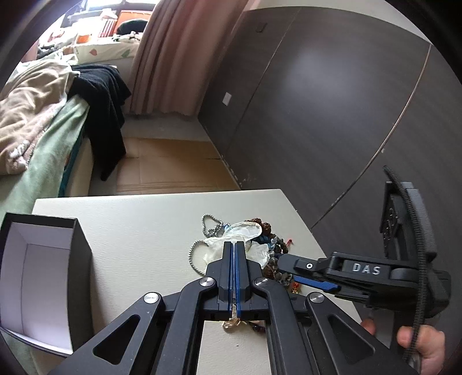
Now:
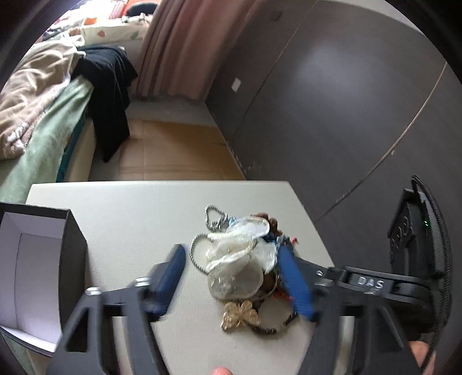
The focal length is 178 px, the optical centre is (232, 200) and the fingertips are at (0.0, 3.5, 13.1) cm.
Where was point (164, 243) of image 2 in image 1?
[163, 250]
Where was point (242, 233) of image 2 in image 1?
[237, 236]
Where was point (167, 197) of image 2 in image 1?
[165, 208]
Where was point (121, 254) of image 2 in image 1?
[123, 262]
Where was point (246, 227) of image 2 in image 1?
[240, 231]
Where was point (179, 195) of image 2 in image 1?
[176, 206]
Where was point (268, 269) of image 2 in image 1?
[262, 266]
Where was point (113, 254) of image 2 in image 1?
[116, 262]
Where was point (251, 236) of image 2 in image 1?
[244, 238]
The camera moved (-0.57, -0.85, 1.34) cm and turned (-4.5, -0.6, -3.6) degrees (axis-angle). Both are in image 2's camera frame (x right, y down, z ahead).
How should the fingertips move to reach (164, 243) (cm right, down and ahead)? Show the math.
In image 1: (163, 250)
Lens distortion: too large to triangulate
Depth by eye ≈ 17.4 cm
Right of the camera ≈ -7.2 cm
Down from the camera ≈ 4.5 cm
Offset = (right, down, depth) − fingertips = (-7.2, 4.5, 17.4) − (0.0, 3.5, 13.1) = (-7.2, 1.0, 4.3) cm
Between the fingers? no
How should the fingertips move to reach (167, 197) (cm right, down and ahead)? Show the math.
In image 1: (165, 208)
Lens distortion: small
Without the rotation = (165, 208) rotated by (4.5, 0.6, 3.6) degrees = (167, 190)
Shift in y = 190 − 197 = -7 px, too small to triangulate
Depth by eye ≈ 21.0 cm
Right of the camera ≈ -8.0 cm
Down from the camera ≈ -0.4 cm
Offset = (right, down, depth) − fingertips = (-8.0, -0.4, 21.0) − (0.0, 3.5, 13.1) = (-8.0, -3.9, 7.9) cm
Between the fingers? no
